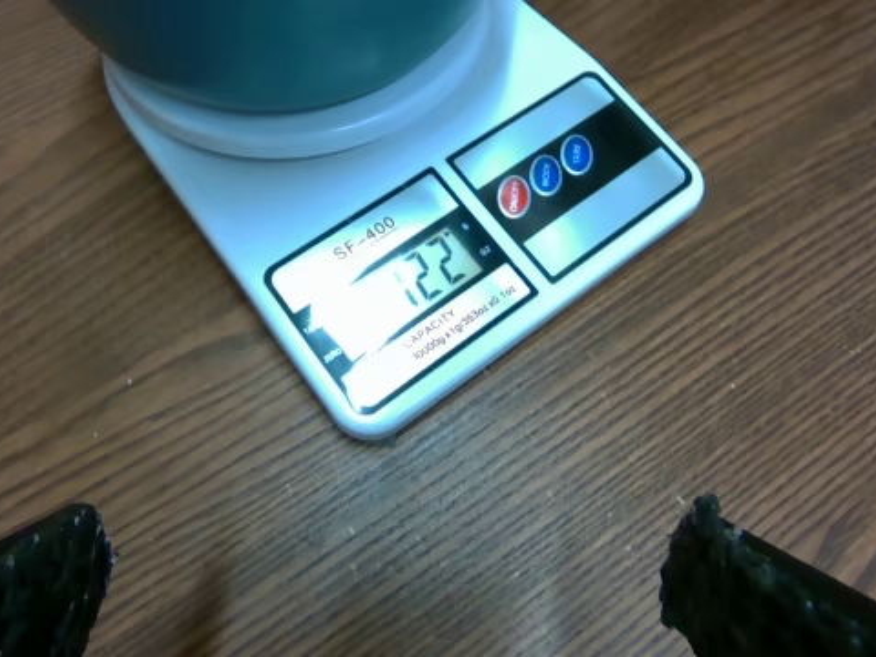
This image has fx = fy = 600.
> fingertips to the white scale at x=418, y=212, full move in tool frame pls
Right by 0.7 cm, up by 2.2 cm, forward by 11.9 cm
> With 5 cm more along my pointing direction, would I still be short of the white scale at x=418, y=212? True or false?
True
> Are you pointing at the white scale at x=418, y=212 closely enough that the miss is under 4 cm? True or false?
True
